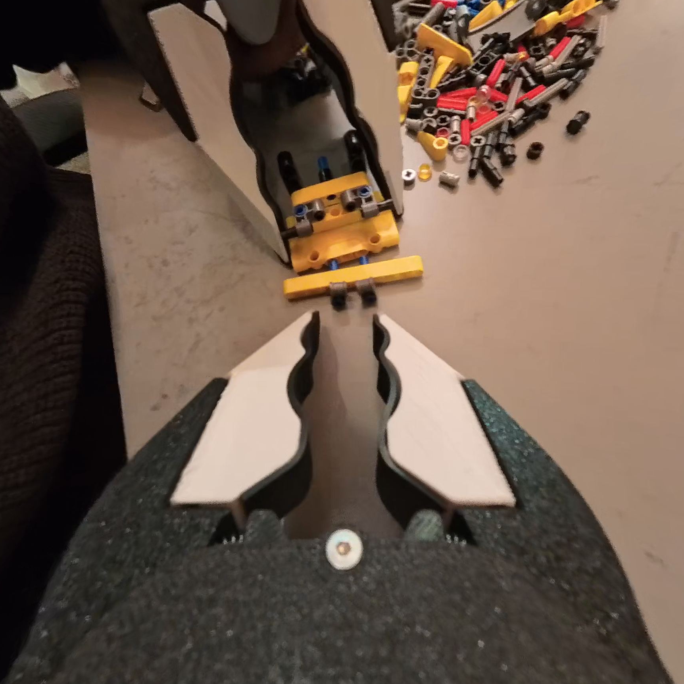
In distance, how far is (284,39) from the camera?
6.49 inches

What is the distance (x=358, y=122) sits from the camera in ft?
0.47

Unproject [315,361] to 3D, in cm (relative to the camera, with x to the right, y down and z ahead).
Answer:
(-1.3, 1.0, 16.0)

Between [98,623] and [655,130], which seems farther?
[655,130]

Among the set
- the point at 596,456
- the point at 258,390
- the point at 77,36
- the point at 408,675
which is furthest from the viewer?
the point at 77,36

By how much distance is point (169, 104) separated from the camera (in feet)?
0.44

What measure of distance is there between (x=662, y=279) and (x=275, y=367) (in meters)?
0.17

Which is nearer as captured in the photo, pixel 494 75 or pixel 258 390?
pixel 258 390

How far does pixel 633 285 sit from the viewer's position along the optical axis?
0.463 ft

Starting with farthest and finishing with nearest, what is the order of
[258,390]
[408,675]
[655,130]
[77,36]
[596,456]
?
[77,36], [655,130], [596,456], [258,390], [408,675]

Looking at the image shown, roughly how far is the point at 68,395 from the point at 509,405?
20.7cm

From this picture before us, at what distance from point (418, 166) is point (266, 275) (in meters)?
0.10

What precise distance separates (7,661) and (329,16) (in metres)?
0.34

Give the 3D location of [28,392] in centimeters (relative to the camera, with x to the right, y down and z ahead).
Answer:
(-13.9, 2.3, 14.7)

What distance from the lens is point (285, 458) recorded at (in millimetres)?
71

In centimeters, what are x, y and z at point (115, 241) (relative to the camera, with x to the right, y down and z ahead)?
(-14.1, -6.3, 20.5)

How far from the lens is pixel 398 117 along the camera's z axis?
14.4 cm

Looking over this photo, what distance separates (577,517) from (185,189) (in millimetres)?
243

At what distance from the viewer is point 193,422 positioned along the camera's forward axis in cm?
8.1

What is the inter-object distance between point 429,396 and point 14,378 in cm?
18.1

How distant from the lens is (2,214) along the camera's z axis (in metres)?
0.17

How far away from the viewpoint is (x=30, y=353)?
0.509 feet

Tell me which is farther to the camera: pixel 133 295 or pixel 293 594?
pixel 133 295
